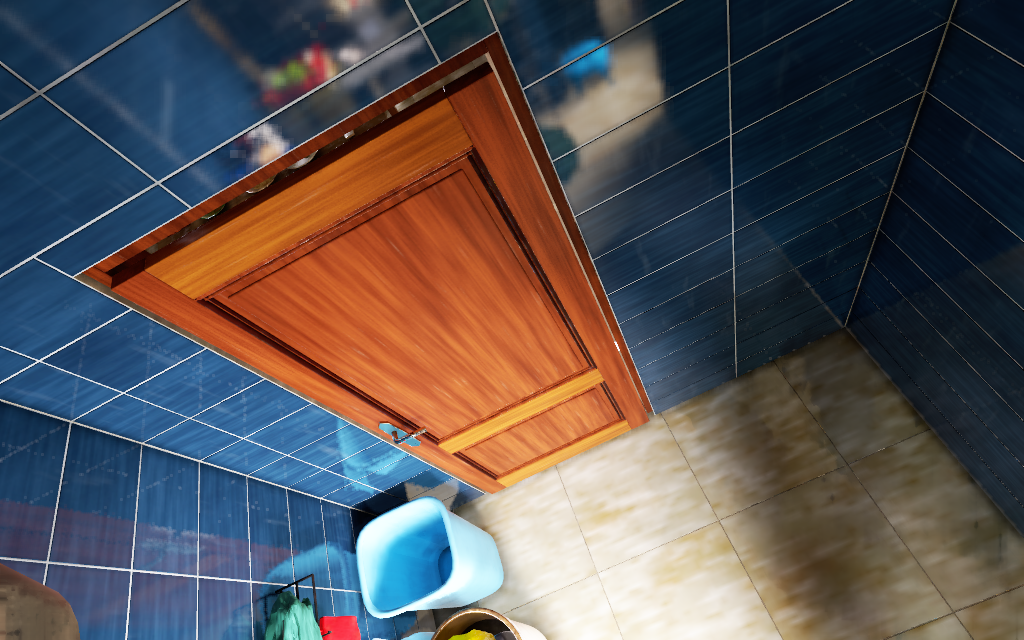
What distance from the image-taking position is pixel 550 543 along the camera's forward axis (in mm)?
2558

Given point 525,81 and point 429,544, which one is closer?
point 525,81

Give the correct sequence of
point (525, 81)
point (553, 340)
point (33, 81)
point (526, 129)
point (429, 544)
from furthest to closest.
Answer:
point (429, 544)
point (553, 340)
point (526, 129)
point (525, 81)
point (33, 81)

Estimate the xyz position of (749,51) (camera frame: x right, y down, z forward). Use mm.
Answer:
(501, -567, 1152)

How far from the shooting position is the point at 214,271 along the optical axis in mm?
1137

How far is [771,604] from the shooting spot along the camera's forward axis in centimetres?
215.8

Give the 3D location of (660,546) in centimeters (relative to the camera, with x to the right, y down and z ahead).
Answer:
(65.1, 99.2, 239.1)

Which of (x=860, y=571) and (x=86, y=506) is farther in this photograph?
(x=860, y=571)

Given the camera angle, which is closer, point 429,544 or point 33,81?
point 33,81

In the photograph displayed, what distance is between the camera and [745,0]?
3.463ft

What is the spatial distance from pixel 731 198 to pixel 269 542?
181.3 centimetres

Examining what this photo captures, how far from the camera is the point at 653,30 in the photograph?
1043mm

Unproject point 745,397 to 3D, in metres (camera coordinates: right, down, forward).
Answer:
(1.095, 0.363, 2.559)

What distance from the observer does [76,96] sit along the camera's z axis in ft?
2.71

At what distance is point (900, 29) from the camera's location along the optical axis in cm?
123.6

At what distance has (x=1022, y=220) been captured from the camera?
1.33 m

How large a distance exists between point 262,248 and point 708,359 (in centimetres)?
185.0

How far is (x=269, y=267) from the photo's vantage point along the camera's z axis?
1189 mm

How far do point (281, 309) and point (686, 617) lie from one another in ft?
6.58

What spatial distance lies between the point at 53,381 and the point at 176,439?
1.289ft

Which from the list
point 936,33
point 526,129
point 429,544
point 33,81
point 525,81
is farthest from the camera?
point 429,544

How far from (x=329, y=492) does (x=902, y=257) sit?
2.28 meters

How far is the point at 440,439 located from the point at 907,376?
190.1 cm
